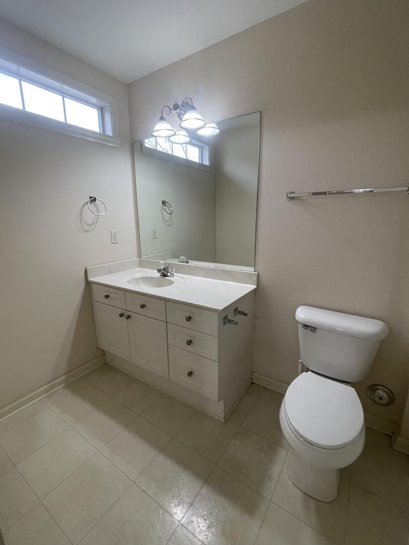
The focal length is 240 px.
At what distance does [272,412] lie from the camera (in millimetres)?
1671

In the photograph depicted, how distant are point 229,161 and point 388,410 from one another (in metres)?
1.93

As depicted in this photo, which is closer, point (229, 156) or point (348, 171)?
point (348, 171)

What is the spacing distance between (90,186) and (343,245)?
1.87 meters

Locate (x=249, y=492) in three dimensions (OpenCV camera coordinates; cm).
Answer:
(22, 108, 119)

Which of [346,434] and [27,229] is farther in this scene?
[27,229]

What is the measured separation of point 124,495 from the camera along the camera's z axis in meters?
1.17

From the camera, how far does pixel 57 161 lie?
5.61 ft

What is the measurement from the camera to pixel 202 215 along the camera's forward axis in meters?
2.08

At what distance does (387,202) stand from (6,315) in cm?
238

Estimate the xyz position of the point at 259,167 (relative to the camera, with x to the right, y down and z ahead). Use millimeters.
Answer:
(368, -706, 1629)

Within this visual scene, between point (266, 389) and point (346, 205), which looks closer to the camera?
point (346, 205)

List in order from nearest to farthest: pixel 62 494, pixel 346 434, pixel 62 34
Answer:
pixel 346 434 < pixel 62 494 < pixel 62 34

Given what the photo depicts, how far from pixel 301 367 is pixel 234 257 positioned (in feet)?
2.97

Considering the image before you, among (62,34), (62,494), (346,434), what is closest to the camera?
(346,434)

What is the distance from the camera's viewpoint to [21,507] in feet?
3.70

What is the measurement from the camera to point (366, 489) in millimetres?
1202

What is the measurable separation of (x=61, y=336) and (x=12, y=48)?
1.91 m

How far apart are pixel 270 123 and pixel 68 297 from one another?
1.91m

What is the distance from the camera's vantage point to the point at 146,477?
1.26 meters

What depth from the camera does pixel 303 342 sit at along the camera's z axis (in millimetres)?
1483

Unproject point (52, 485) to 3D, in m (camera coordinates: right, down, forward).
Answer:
(-0.77, 1.08, 1.22)

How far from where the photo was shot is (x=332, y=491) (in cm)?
115
